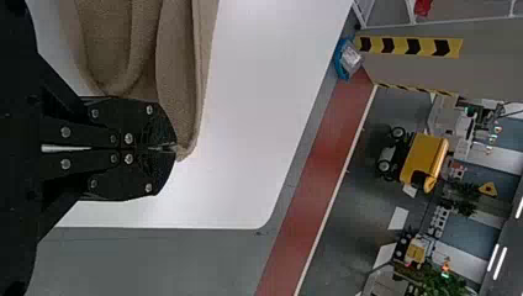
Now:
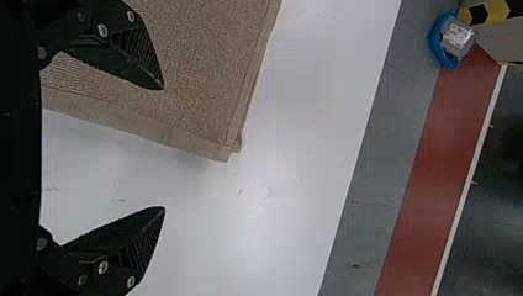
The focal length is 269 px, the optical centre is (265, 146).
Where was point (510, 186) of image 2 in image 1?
[368, 176]
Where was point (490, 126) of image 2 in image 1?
[362, 129]
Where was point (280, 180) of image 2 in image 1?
[264, 139]
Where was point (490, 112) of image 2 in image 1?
[363, 119]
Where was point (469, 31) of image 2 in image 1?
[358, 55]
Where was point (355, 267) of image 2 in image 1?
[258, 234]
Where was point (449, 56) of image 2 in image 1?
[344, 71]
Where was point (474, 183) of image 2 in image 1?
[347, 171]
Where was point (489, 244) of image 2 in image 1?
[350, 219]
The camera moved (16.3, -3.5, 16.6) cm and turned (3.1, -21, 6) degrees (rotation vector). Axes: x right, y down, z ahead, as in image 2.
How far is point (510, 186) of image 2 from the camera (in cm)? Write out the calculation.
In image 1: (368, 176)
Lens distortion: small
With the camera's turn undone = (368, 176) rotated by (-3.1, 21, -6) degrees = (513, 181)
Shift in y = 181 - 186 = -5 px, too small to triangulate
Depth ~ 282.9 cm
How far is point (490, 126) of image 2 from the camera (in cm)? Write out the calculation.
In image 1: (362, 129)
Lens distortion: small
With the camera's turn undone = (362, 129) rotated by (-3.1, 21, -6) degrees = (494, 123)
Shift in x = 494 - 490 = 4 px, too small to triangulate
Depth ~ 235.2 cm
